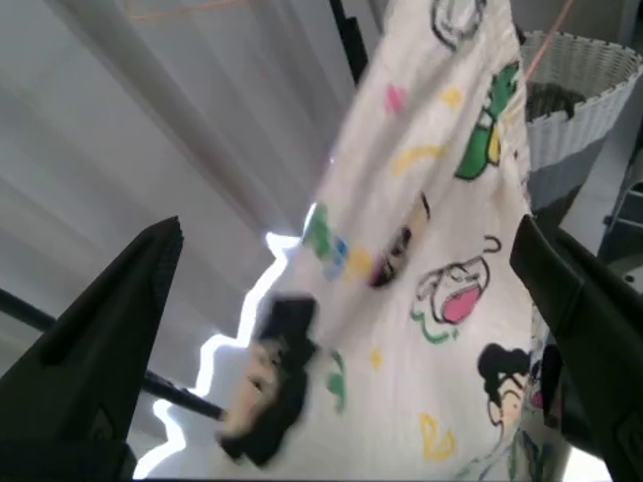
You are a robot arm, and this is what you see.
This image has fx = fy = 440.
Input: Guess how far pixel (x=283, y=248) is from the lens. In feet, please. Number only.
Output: 4.7
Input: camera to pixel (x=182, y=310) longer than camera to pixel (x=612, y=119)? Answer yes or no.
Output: yes
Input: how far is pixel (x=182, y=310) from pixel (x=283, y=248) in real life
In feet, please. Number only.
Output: 1.3
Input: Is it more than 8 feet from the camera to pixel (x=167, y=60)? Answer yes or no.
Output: no
